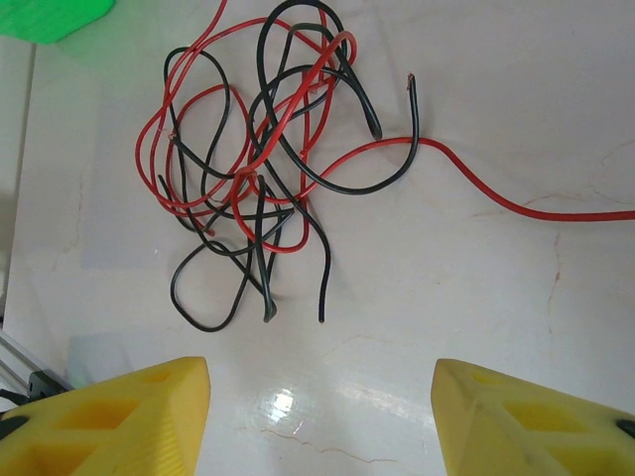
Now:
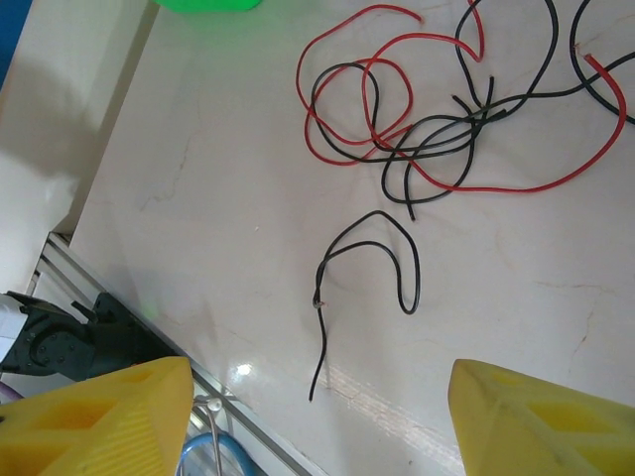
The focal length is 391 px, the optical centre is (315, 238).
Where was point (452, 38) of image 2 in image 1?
out of view
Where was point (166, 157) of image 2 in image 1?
[66, 201]
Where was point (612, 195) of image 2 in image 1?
[539, 62]
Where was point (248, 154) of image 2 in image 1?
[134, 169]
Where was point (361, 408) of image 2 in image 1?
[304, 448]
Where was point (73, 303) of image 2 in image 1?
[1, 392]
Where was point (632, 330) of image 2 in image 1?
[622, 244]
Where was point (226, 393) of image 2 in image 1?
hidden
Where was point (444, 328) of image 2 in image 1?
[375, 314]
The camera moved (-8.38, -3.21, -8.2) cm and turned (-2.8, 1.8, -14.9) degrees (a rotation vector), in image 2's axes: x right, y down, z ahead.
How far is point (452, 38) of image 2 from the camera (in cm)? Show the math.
Match in image 1: out of view, so can't triangulate
Depth ≈ 33.5 cm
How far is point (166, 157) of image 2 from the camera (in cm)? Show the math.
Match in image 1: (66, 201)
Lens distortion: small
With the camera's turn undone = (66, 201) rotated by (2.8, -1.8, 14.9) degrees = (67, 114)
Shift in x = 67 − 166 = -99 px
Pixels from centre = 67 − 315 = -248 px
Depth = (focal length × move right − pixels from centre × move ahead) / shift = (391 × (-8.38) − (-248) × (-8.2)) / (-99) = (-3276.58 − 2033.6) / (-99) = -5310.18 / (-99) = 53.6 cm
